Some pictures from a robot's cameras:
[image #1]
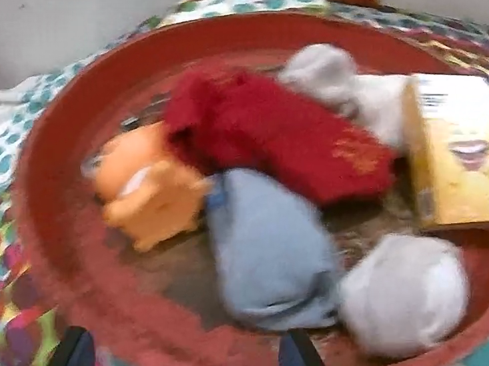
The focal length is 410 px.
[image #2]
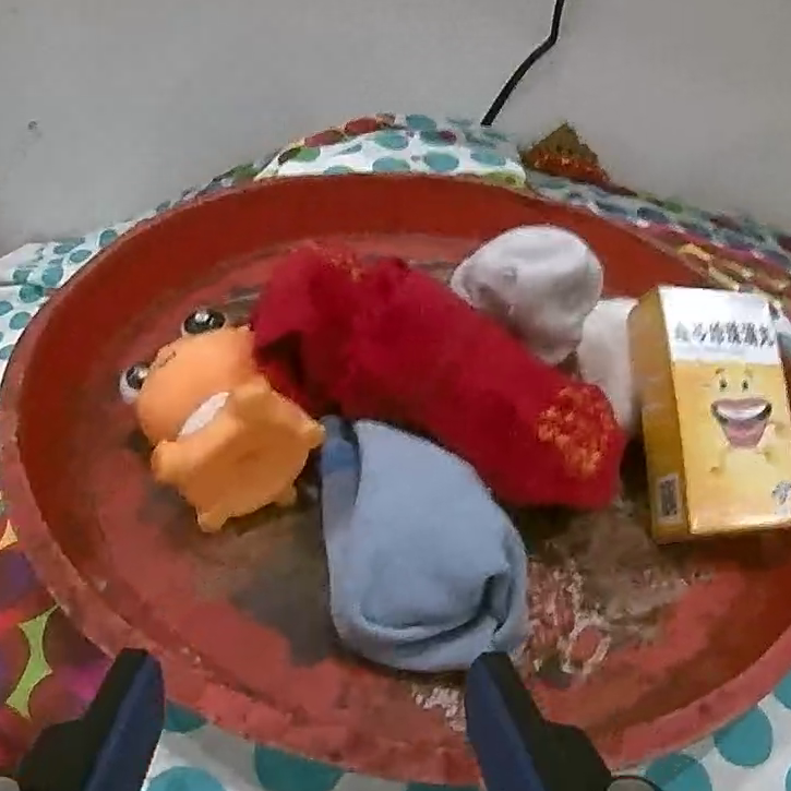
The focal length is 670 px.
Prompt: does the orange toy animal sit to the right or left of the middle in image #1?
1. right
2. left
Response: 2.

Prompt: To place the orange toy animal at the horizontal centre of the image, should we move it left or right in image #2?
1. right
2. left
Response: 1.

